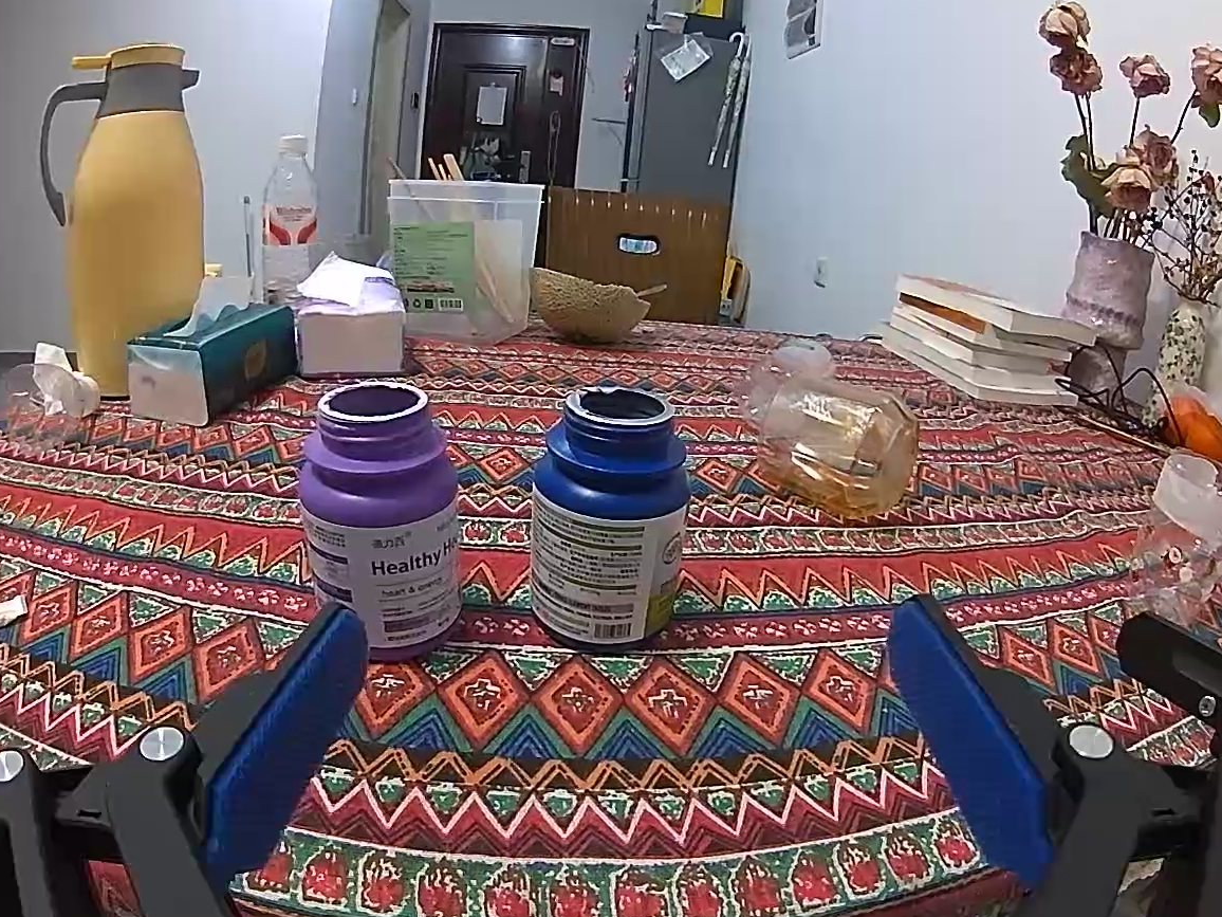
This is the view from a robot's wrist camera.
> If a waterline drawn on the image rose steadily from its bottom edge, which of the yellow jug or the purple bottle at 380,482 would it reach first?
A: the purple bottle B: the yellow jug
A
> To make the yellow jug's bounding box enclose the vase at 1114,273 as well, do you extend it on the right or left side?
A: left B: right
B
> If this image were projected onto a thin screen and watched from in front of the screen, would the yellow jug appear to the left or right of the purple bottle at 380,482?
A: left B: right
A
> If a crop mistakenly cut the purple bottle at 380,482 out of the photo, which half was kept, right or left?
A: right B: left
A
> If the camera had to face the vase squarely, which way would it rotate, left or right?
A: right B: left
A
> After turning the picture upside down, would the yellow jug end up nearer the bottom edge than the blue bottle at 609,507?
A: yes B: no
A
